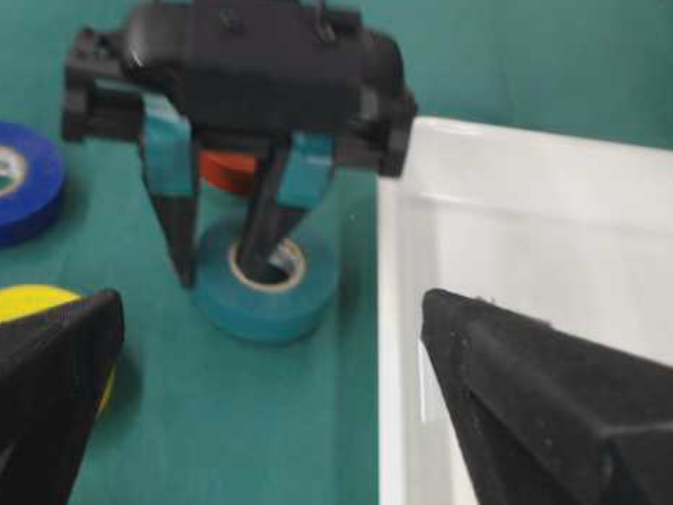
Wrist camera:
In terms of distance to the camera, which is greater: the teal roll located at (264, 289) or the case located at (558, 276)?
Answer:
the case
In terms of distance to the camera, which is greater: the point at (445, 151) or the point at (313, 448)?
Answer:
the point at (445, 151)
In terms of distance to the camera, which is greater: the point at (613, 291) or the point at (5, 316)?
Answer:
the point at (613, 291)
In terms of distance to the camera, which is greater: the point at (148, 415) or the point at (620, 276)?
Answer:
the point at (620, 276)
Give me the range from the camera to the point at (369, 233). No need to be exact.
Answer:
approximately 49 centimetres
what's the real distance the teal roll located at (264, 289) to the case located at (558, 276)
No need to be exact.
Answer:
approximately 16 centimetres
